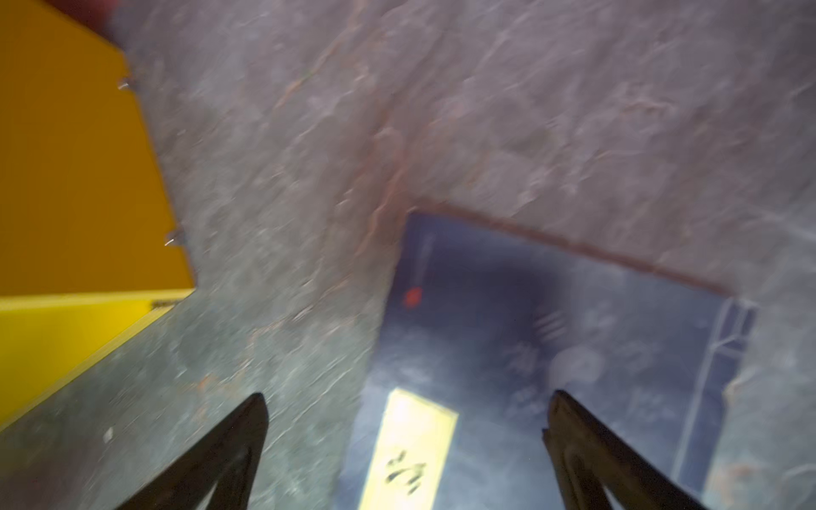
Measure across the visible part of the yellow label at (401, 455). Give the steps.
True span ≈ 3.1 cm
Opposite edges: (375, 448), (443, 467)
Span in the image = √((443 - 375)² + (467 - 448)²) = 71 px
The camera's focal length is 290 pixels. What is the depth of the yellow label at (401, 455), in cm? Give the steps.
Distance = focal length × true span / span in the image = 290 × 3.1 / 71 = 12.7 cm
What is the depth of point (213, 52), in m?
0.200
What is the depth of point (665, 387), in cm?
10.7
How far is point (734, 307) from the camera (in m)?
0.108
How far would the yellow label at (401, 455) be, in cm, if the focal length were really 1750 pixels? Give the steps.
Distance = focal length × true span / span in the image = 1750 × 3.1 / 71 = 76.4 cm
